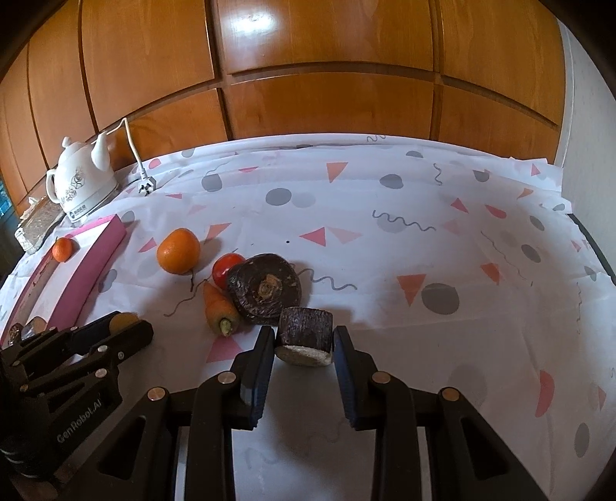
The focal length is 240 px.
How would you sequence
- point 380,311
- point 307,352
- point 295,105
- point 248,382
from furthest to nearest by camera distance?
1. point 295,105
2. point 380,311
3. point 307,352
4. point 248,382

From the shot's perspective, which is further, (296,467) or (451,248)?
(451,248)

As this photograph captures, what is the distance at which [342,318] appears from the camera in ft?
0.492

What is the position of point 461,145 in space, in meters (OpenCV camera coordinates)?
(0.306, -0.239, 0.336)

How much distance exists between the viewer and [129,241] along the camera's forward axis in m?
0.231

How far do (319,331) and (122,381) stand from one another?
0.468 ft

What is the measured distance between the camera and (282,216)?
24.1cm

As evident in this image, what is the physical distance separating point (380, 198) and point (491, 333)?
0.598 ft

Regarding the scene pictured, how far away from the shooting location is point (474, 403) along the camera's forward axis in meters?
0.094

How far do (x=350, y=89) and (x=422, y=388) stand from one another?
0.422 metres

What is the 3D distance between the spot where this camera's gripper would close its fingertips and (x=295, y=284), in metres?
0.034

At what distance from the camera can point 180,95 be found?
323mm

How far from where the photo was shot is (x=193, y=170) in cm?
36.8

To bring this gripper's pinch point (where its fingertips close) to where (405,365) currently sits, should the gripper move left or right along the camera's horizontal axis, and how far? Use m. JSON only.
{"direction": "right", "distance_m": 0.059}

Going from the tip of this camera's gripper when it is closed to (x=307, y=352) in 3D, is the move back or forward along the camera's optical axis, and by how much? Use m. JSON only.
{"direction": "back", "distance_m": 0.019}

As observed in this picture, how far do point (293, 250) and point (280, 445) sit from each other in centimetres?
15.0

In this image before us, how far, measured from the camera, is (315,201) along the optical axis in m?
0.254

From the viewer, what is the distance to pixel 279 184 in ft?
0.919

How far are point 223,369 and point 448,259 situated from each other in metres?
0.193

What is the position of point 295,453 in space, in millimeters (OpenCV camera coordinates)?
(-4, 91, 92)

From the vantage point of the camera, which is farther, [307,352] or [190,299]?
[190,299]

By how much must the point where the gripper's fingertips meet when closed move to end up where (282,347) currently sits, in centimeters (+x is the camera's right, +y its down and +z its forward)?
(-1.1, 0.2, -1.8)

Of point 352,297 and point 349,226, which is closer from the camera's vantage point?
point 352,297

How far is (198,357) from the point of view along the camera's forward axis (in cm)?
13.3

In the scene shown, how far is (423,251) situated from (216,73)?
1.444 ft

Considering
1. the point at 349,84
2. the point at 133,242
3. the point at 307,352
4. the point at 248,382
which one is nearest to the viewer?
the point at 248,382

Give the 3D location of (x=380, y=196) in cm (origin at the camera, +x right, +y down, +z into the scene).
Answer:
(8.8, -8.2, 25.1)
